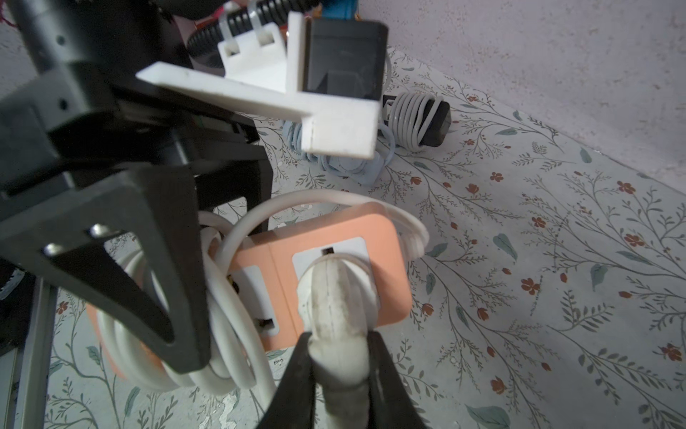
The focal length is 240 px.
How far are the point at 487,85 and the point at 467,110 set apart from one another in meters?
0.093

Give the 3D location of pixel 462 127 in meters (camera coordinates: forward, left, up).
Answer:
(0.394, -0.202, 0.126)

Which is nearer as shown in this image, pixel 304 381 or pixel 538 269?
pixel 304 381

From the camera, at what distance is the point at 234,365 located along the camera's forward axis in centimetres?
10.2

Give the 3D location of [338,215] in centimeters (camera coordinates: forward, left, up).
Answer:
(11.7, 0.1, -0.2)

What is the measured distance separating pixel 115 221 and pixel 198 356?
58 millimetres

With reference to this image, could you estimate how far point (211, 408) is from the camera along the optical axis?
0.225 meters

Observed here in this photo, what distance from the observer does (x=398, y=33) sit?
1.866 feet

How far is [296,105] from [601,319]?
33.0 centimetres

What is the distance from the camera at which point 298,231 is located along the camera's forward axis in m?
0.113

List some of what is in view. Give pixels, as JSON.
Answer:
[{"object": "white cord", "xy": [229, 334]}]

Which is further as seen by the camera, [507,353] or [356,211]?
[507,353]

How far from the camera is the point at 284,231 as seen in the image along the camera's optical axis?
11.7 cm

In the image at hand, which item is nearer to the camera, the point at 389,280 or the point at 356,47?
the point at 356,47

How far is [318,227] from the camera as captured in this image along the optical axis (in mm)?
109

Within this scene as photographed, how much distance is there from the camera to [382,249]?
10.9 cm

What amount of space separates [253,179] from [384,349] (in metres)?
0.109

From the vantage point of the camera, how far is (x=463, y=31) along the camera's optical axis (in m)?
0.448
